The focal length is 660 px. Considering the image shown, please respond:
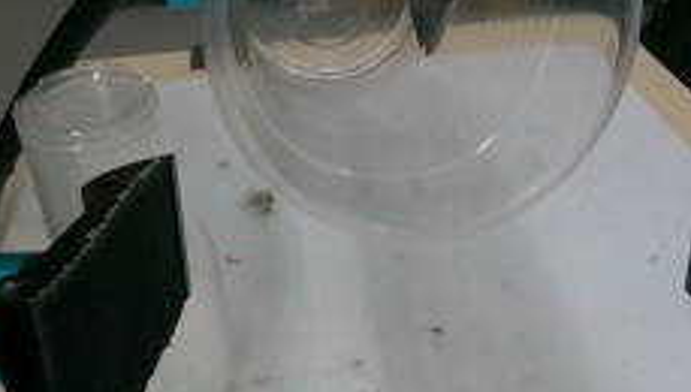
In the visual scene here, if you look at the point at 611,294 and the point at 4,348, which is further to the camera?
the point at 611,294

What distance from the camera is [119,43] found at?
6.879ft

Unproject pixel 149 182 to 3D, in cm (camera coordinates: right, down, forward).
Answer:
(-2.7, -0.2, 9.1)

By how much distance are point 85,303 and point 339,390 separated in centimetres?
29.3

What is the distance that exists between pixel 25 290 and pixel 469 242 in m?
0.379

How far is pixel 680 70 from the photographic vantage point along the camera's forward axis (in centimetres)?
140.1

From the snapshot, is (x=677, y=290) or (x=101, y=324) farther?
(x=677, y=290)

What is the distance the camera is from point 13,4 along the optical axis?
2317 mm

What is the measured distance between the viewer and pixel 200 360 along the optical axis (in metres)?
0.313

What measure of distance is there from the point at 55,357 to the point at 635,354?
0.357 m

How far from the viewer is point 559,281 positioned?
1.313 ft

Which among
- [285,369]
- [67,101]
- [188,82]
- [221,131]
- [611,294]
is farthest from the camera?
[188,82]

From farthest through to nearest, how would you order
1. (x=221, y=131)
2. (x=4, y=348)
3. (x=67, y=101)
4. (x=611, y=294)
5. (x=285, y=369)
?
(x=221, y=131)
(x=611, y=294)
(x=285, y=369)
(x=67, y=101)
(x=4, y=348)

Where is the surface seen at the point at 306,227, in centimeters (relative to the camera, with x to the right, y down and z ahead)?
(-2.6, 2.1, 44.0)

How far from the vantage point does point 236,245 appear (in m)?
0.428

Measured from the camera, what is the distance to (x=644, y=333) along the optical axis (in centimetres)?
37.1

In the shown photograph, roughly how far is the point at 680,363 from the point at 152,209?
349 mm

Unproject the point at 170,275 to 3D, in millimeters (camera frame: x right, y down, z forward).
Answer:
(-26, 12, 98)

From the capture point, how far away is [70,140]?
228 mm

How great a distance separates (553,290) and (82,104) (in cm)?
28.6

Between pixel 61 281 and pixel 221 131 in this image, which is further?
pixel 221 131

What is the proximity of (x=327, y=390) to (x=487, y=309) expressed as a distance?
0.347 feet

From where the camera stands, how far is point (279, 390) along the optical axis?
350 millimetres
